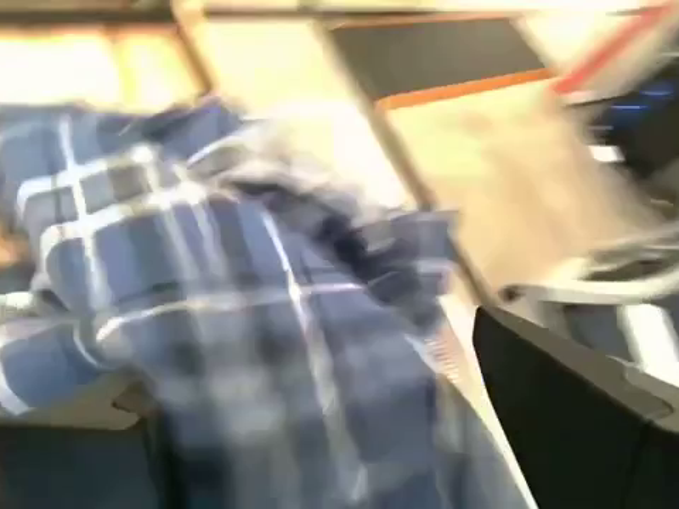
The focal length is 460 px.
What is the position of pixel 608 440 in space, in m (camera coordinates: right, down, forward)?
(0.038, 0.026, 0.065)

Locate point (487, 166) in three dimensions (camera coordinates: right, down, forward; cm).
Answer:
(58.0, -34.8, 182.6)

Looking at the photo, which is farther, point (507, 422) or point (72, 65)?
point (72, 65)

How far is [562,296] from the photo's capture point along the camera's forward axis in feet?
3.31

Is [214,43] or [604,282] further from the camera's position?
[604,282]

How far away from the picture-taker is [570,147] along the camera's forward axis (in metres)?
2.13

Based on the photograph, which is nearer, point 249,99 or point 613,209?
point 249,99

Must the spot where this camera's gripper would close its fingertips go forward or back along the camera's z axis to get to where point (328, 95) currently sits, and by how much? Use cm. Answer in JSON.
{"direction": "forward", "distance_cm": 57.6}

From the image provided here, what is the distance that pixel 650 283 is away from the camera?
2.967ft

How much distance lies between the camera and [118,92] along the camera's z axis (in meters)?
0.53

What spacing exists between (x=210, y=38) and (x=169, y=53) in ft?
0.23

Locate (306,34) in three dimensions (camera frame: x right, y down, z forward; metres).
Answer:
(-0.053, -0.348, 0.721)

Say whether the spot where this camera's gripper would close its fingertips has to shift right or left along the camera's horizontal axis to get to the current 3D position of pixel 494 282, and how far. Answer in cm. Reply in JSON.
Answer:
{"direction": "right", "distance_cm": 52.2}

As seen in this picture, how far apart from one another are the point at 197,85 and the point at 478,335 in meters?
0.58

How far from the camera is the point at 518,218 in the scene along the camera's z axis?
177.4 centimetres

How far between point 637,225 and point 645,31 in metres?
0.88

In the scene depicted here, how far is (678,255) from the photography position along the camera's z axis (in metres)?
0.97

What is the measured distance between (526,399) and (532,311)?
110.6cm

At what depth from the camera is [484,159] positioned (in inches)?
72.36

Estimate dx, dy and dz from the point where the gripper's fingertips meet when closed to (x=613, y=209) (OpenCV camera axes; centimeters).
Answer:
(121.1, -21.7, 196.6)

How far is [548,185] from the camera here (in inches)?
76.37

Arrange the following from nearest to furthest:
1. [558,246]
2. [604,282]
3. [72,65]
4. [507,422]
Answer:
[507,422] < [72,65] < [604,282] < [558,246]

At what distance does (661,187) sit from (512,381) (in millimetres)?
2663

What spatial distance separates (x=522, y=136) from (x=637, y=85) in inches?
25.75

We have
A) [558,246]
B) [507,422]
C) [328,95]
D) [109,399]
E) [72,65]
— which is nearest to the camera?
[109,399]

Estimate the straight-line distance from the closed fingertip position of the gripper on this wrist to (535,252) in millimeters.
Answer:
1782

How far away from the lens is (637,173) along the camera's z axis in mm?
2194
